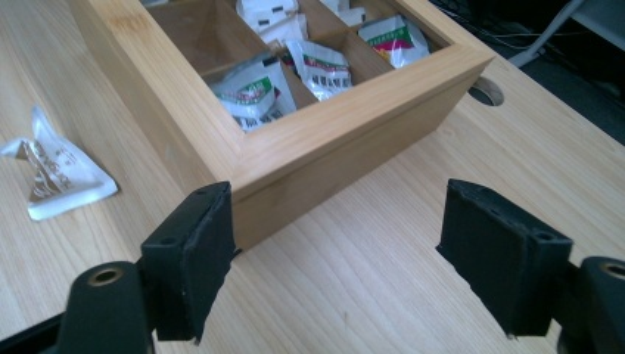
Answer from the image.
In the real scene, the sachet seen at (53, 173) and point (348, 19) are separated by 25.8cm, point to point.
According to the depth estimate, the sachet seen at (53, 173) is 19.0cm from the camera.
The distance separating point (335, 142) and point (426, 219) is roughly 13.0cm.
